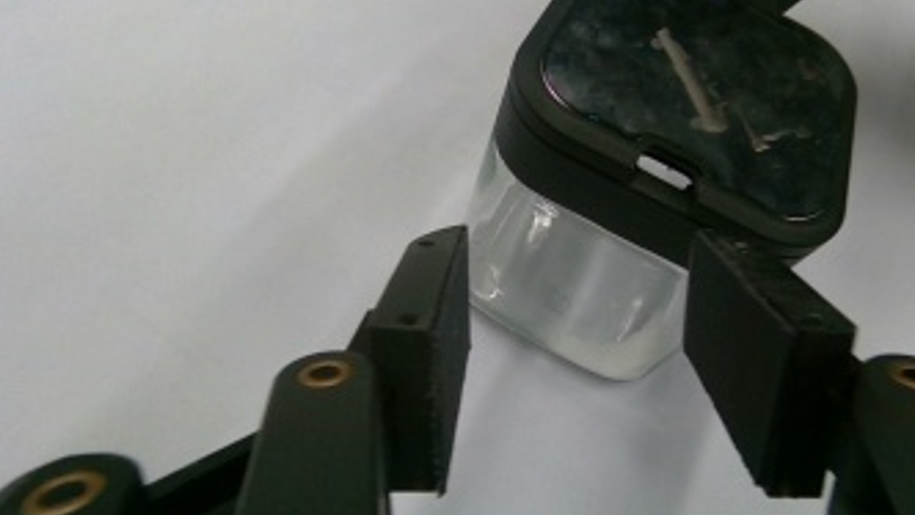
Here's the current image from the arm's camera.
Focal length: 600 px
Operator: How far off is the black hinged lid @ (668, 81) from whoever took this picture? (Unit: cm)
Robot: Roughly 12.5 cm.
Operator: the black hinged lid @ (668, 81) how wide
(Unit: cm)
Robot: Something like 7.2 cm.
